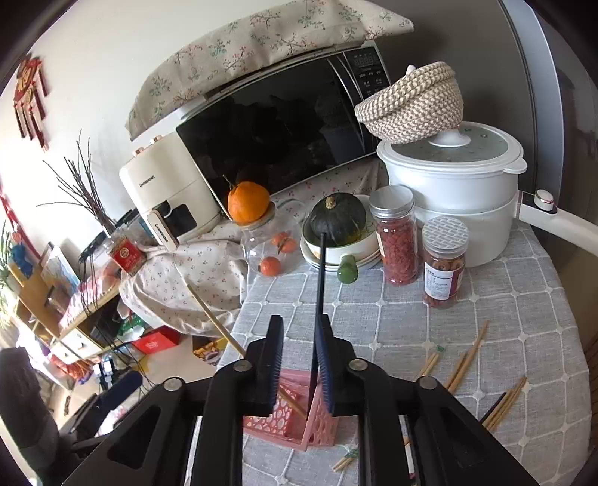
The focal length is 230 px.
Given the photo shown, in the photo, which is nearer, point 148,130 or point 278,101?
point 278,101

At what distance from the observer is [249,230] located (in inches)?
16.82

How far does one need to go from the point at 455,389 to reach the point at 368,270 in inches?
9.65

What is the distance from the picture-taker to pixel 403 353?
262 mm

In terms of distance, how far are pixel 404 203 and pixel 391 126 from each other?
11.0 cm

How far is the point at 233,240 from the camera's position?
556mm

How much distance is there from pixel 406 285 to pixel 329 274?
5.40 inches

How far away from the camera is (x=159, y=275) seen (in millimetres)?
576

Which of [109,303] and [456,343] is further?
[109,303]

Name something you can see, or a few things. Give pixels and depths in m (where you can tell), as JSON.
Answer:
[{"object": "white pot", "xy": [455, 179], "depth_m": 0.204}, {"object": "black chopstick", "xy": [320, 283]}, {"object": "basket", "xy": [299, 422], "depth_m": 0.232}]

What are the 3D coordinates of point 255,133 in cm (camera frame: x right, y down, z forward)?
(-8.9, -25.6, 39.8)

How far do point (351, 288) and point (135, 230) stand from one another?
682mm

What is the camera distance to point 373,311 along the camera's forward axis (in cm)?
32.8

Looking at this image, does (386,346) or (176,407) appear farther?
(386,346)

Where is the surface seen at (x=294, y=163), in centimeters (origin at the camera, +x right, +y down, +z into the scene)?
(-1.3, -20.9, 45.4)

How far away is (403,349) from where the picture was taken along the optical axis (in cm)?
26.7

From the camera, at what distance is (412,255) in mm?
298

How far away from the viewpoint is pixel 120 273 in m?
0.67
